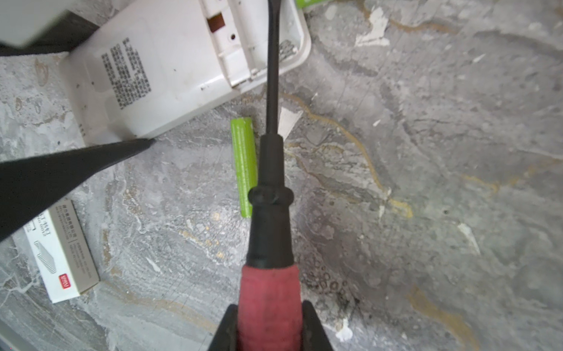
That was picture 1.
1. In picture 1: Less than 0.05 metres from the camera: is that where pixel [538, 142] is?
Nope
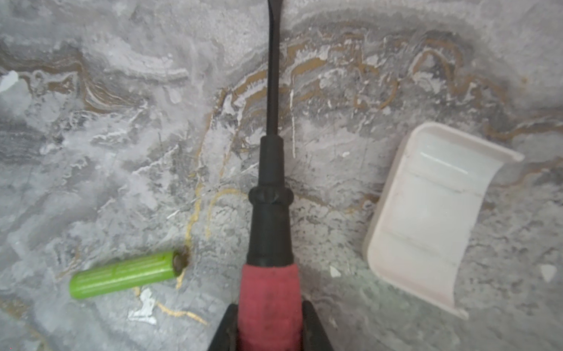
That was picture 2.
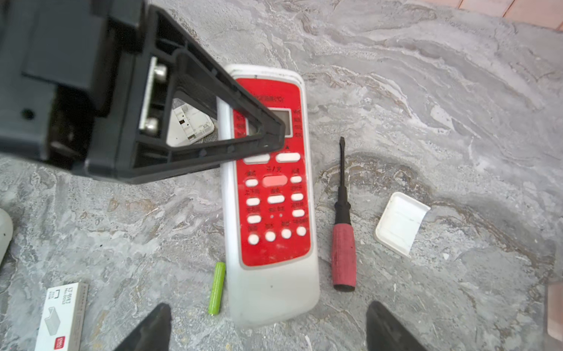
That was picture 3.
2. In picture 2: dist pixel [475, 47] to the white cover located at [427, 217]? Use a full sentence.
The distance of pixel [475, 47] from the white cover located at [427, 217] is about 0.067 metres.
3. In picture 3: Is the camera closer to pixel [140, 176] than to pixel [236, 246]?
Yep
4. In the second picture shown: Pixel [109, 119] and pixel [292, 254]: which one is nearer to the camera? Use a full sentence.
Comparing how far pixel [109, 119] and pixel [292, 254] are from the camera, the nearer is pixel [292, 254].
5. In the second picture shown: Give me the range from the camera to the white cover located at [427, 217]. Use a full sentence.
The camera's distance to the white cover located at [427, 217] comes out to 0.097 metres.
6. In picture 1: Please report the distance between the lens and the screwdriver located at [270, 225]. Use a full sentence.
The distance from the camera to the screwdriver located at [270, 225] is 0.081 metres.
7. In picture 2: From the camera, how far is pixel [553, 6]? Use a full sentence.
The estimated depth of pixel [553, 6] from the camera is 0.105 metres.
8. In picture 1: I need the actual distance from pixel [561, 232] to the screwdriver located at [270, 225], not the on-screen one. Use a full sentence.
From pixel [561, 232] to the screwdriver located at [270, 225] it is 0.101 metres.
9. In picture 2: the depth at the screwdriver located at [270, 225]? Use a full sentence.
The depth of the screwdriver located at [270, 225] is 0.082 metres.
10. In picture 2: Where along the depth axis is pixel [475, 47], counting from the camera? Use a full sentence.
As far as I can tell, pixel [475, 47] is 0.104 metres from the camera.
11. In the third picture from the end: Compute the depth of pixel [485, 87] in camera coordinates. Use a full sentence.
Pixel [485, 87] appears at a camera distance of 0.093 metres.
